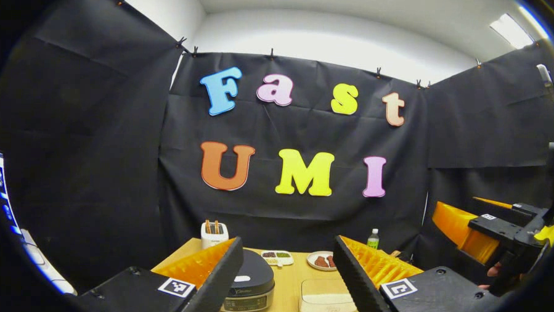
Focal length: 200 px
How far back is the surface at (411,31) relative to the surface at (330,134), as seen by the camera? 32.1cm.
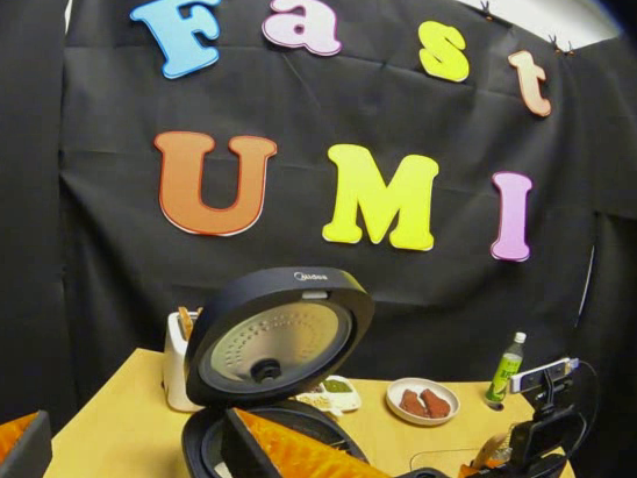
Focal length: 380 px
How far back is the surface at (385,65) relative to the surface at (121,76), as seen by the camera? 14.6cm.
